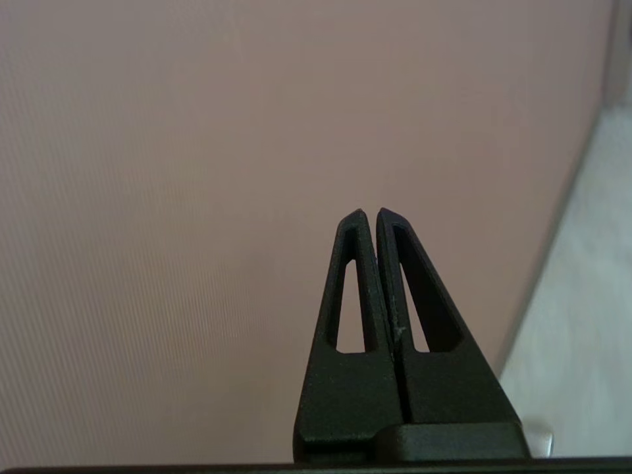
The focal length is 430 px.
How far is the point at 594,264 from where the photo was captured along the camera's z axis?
83.4 cm

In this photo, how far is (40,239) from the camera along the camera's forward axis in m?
0.194

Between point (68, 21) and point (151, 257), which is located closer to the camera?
point (68, 21)

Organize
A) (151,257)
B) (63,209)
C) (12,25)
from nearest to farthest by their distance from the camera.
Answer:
(12,25)
(63,209)
(151,257)

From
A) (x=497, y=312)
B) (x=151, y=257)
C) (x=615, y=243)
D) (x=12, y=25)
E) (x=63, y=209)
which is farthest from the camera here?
(x=615, y=243)

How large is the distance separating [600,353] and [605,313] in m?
0.087

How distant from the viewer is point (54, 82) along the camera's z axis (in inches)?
7.43

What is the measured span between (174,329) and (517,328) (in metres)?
0.727

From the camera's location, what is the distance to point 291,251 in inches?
11.97

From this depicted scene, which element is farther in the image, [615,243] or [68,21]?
[615,243]

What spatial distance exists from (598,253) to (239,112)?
0.870 meters

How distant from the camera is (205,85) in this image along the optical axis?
0.769 ft

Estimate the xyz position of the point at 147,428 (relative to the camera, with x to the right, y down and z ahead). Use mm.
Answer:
(-96, 110, 246)

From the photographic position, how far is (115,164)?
213 mm

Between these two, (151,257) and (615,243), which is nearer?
(151,257)

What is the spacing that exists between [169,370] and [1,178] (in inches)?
5.17

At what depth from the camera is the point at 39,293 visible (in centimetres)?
19.8

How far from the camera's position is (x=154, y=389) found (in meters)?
0.246

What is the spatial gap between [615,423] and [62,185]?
0.802 metres

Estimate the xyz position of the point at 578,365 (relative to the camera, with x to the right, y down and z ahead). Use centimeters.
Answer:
(45.7, 22.5, 71.9)

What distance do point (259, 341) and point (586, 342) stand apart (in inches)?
27.45

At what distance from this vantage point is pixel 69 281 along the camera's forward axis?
0.206 meters

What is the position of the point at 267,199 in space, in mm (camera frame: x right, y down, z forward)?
(-31, -24, 279)
